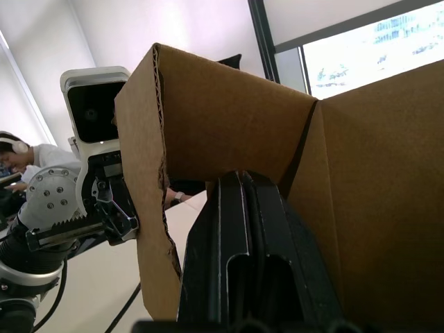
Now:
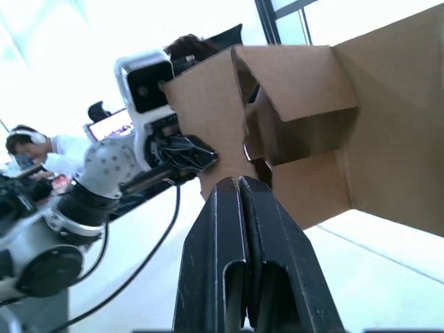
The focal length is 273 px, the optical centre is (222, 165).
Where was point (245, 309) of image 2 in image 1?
on the gripper
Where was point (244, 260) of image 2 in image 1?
on the gripper
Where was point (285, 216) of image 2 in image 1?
on the gripper
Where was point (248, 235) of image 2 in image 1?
on the gripper
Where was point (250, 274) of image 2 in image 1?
on the gripper
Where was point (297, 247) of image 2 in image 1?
on the gripper
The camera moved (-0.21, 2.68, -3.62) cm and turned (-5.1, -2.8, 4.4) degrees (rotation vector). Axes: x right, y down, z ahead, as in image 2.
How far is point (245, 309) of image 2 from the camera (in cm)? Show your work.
Match in image 1: it moves with the camera, so can't triangulate
Estimated depth ≈ 6.1 cm
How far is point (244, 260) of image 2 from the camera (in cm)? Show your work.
Match in image 1: it moves with the camera, so can't triangulate
Estimated depth ≈ 5.9 cm
